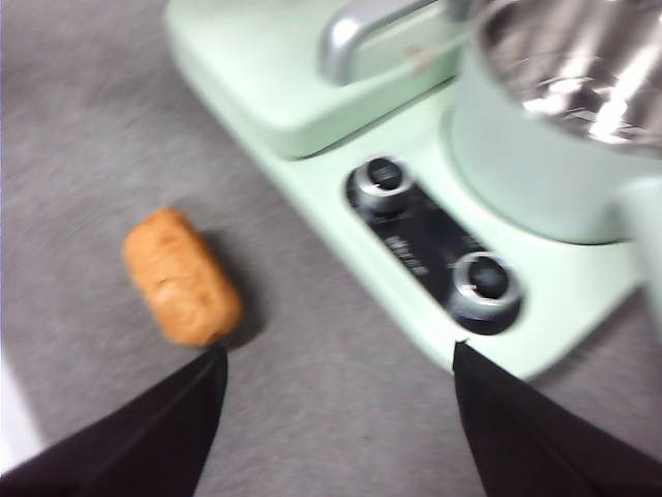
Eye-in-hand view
How much lateral travel brings the tool tip in line with the uncovered mint-green cylindrical steamer pot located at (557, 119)? Answer: right 10.3 centimetres
In the wrist cam, what up/down offset separates the end effector's pointing axis from the uncovered mint-green cylindrical steamer pot? Answer: up 4.8 centimetres
What is the depth value of the uncovered mint-green cylindrical steamer pot? Answer: 22.4 centimetres
